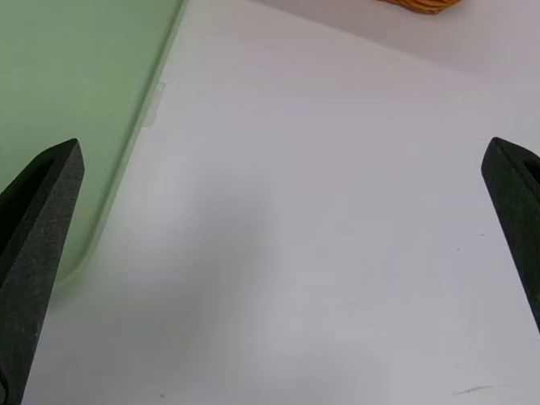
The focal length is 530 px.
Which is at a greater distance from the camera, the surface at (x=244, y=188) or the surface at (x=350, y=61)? the surface at (x=350, y=61)
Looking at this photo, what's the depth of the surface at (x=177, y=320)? 0.244 m
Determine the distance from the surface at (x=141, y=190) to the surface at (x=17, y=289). 0.185 m
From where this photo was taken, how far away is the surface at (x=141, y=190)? 0.264 m
